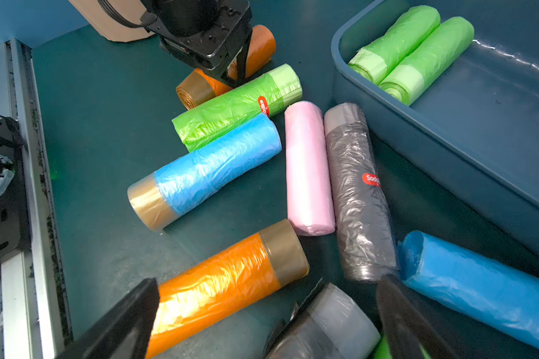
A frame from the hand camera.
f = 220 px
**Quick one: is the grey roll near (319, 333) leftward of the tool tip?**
No

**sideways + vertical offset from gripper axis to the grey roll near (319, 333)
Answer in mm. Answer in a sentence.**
Move the gripper 36 millimeters to the right and 72 millimeters down.

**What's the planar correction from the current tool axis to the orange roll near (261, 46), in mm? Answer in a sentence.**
Move the gripper 3 millimeters to the left and 90 millimeters up.

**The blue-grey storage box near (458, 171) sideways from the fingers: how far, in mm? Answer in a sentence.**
Laterally, the blue-grey storage box near (458, 171) lies away from the gripper tips by 164 millimeters to the right.

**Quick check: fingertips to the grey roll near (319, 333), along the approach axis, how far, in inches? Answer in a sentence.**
The forward offset of the grey roll near (319, 333) from the gripper's fingertips along the approach axis is 1.1 inches.

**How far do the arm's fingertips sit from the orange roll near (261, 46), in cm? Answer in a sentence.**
The gap between the jaw tips and the orange roll near (261, 46) is about 28.4 centimeters.

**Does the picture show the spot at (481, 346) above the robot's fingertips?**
No.

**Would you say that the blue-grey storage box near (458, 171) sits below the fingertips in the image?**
No.

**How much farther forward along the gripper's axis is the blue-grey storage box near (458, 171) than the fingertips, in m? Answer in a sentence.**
The remaining forward travel before the fingers are even with the blue-grey storage box near (458, 171) is 0.108 meters.

